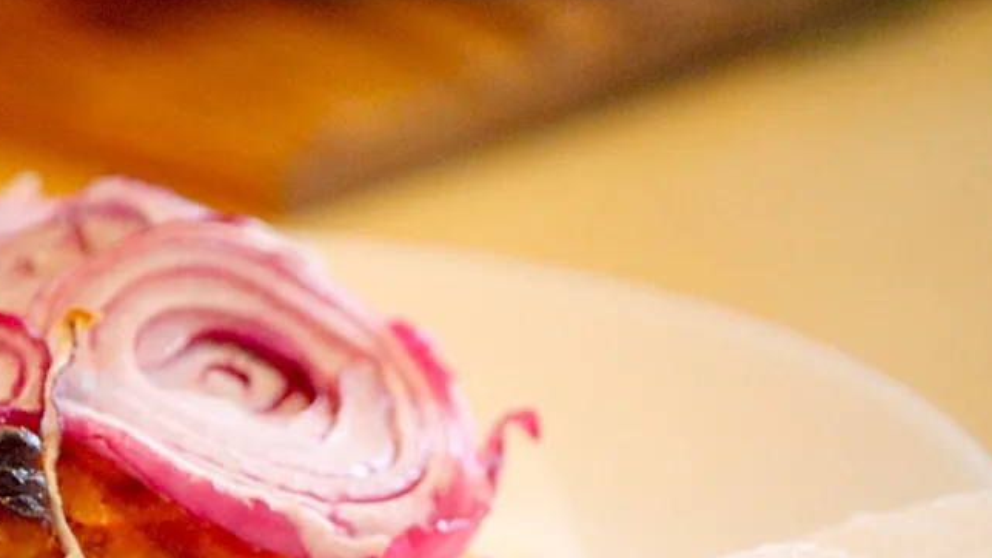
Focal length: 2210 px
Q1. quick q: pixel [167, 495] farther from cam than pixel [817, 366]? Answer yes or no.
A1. no

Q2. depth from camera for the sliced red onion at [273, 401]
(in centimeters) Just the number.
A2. 25.5

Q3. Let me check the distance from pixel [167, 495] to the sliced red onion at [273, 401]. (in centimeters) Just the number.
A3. 2.6

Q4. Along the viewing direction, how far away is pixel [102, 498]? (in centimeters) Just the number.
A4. 23.5

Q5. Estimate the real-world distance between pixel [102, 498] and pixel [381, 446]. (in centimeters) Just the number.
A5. 3.4

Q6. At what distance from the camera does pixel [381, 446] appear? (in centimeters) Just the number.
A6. 25.1

